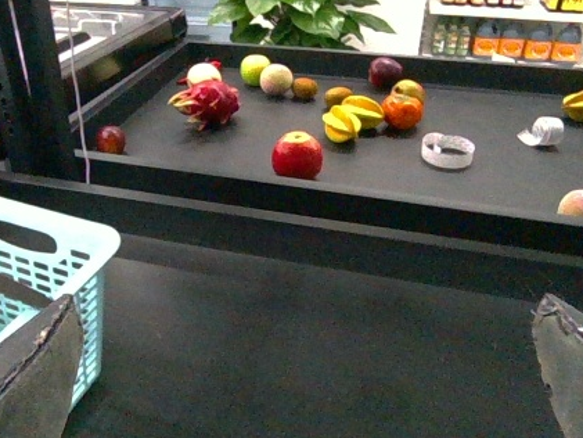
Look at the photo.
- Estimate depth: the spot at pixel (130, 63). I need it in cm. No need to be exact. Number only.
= 131
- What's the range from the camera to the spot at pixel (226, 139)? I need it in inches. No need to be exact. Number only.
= 44
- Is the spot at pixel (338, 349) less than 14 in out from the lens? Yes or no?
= no
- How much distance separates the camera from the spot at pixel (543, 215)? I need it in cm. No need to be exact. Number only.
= 82
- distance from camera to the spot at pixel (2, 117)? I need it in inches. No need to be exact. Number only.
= 33
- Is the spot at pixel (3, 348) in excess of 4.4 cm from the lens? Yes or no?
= yes
